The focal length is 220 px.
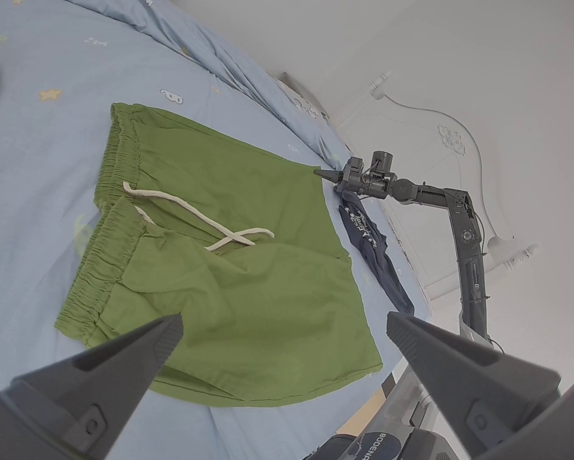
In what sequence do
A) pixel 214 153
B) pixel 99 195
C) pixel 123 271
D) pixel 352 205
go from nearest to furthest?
pixel 123 271, pixel 99 195, pixel 214 153, pixel 352 205

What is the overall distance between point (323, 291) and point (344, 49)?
205.7cm

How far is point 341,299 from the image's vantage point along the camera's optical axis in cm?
43.0

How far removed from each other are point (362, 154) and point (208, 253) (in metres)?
1.40

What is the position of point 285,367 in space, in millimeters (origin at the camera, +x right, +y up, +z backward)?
(0, -156, -231)

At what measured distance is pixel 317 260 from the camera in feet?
1.26

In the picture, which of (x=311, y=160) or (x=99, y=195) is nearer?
(x=99, y=195)

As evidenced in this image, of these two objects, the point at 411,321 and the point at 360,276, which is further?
the point at 360,276

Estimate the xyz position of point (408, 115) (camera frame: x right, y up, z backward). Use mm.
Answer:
(771, 696, -1167)

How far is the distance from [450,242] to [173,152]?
122.8 cm

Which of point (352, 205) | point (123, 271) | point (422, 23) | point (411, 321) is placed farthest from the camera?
point (422, 23)

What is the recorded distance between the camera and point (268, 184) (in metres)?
0.45

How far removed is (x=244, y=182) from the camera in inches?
15.13

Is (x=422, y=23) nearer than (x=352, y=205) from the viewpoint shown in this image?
No

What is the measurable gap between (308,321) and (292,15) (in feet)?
6.24

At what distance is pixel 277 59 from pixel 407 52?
3.336 ft

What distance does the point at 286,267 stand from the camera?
337 millimetres

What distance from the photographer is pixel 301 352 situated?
0.840 ft

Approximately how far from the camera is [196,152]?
1.078 feet

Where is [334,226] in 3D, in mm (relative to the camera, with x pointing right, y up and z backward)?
(129, 10, -598)

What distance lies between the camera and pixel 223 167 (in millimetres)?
362

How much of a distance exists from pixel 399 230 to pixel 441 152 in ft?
1.62

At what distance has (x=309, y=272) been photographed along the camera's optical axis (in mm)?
376
